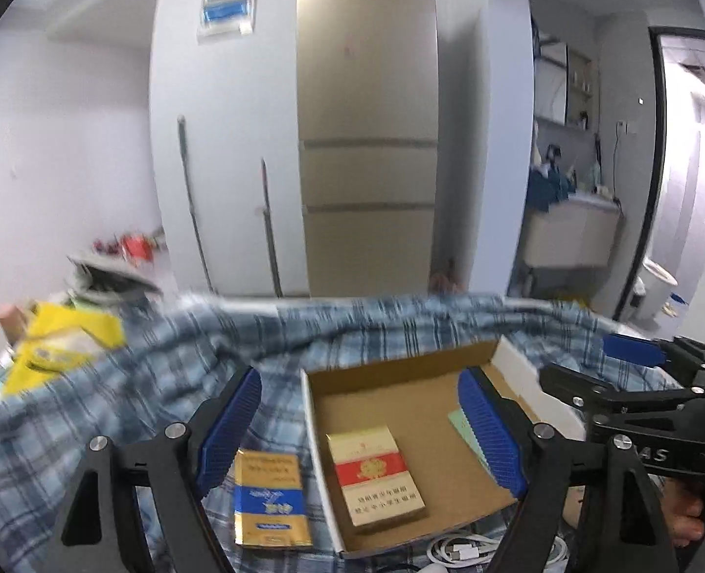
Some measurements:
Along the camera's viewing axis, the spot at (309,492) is 21.4 centimetres out.
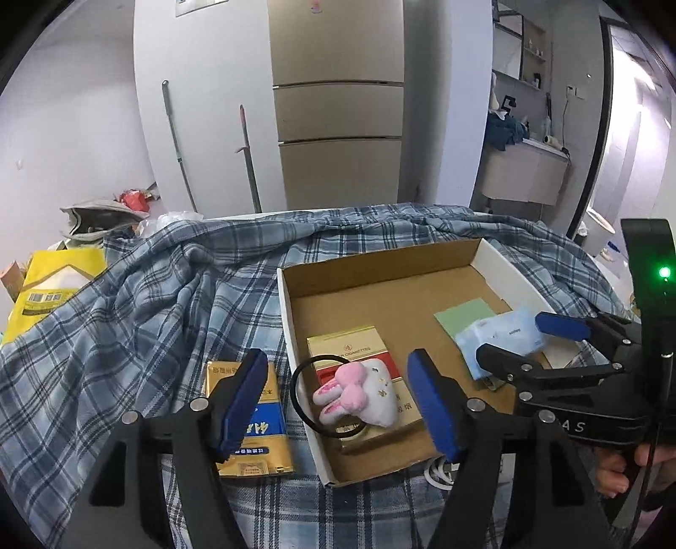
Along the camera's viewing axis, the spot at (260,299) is 26.9 centimetres out.
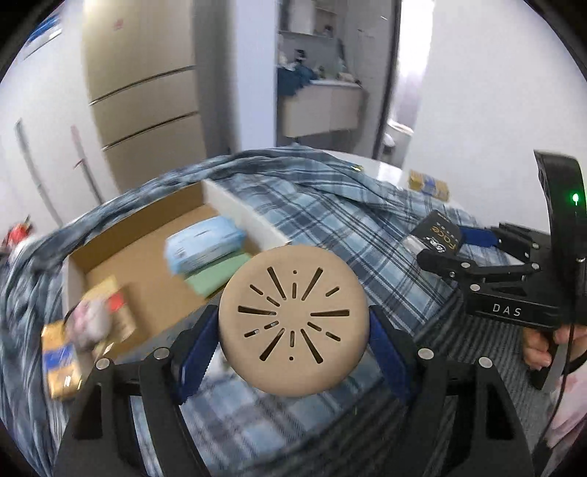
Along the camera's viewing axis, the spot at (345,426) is 11.6 centimetres out.
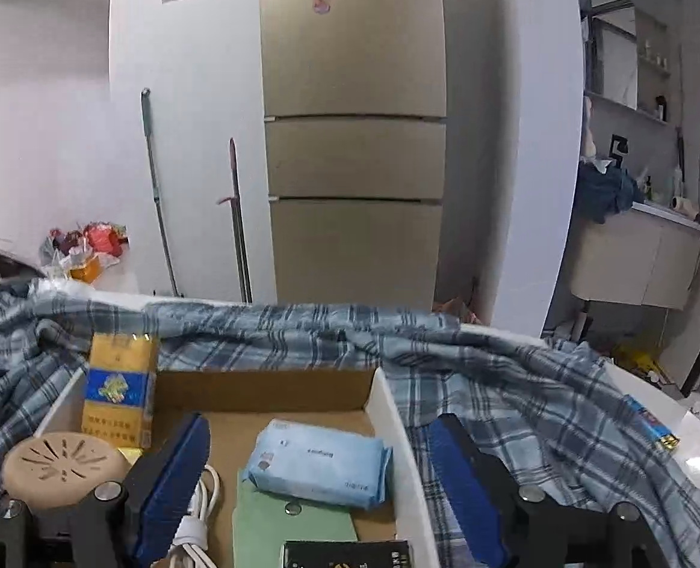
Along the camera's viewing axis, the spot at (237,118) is 145.6 centimetres out.
